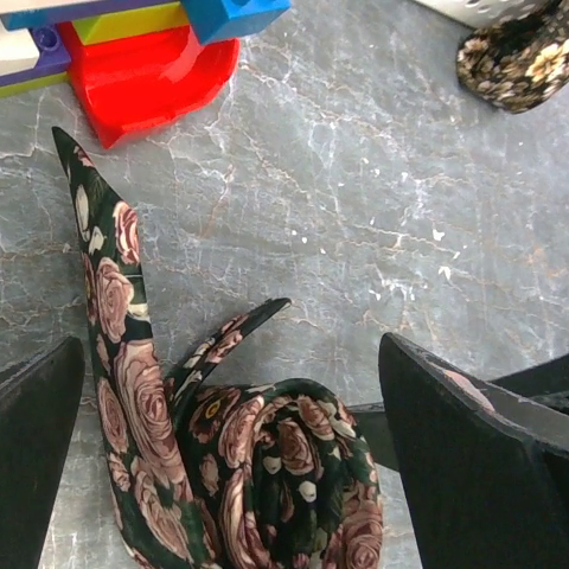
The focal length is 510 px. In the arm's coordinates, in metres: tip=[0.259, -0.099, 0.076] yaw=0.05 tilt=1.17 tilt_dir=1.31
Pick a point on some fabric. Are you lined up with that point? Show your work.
Fabric: at (522, 56)
Going straight down, the gripper lands at: (133, 359)
Offset right in the picture ~ 0.239 m
Offset up in the picture ~ 0.197 m
Picture right, in the arm's axes = (cos(yaw), sin(yaw)) = (cos(0.05), sin(0.05)) = (0.999, 0.050)
Picture up, in the arm's axes = (-sin(yaw), cos(yaw)) = (-0.050, 0.999)
Move = offset right * picture right + offset up * picture up = 0.239 * (0.999, 0.050) + 0.197 * (-0.050, 0.999) = (0.229, 0.209) m
Goal = tip + move = (0.259, -0.099) + (0.229, 0.209) = (0.488, 0.110) m
Length of the move = sqrt(0.229**2 + 0.209**2) = 0.310 m
Lined up (within 0.02 m)? 0.310 >= 0.02, so no
